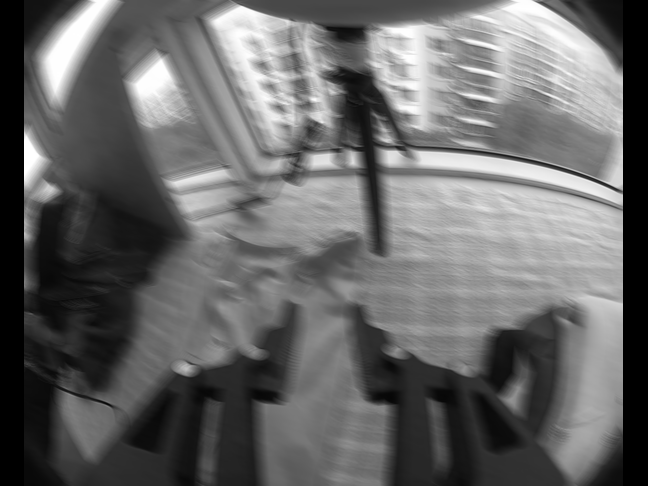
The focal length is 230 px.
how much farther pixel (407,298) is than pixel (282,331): 134 mm
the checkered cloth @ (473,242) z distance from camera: 244 mm
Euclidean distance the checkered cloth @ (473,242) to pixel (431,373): 233 mm
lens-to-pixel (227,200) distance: 411 mm
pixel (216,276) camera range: 301 mm
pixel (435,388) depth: 64 mm
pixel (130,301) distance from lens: 329 mm
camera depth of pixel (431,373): 70 mm
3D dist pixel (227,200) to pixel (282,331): 380 mm
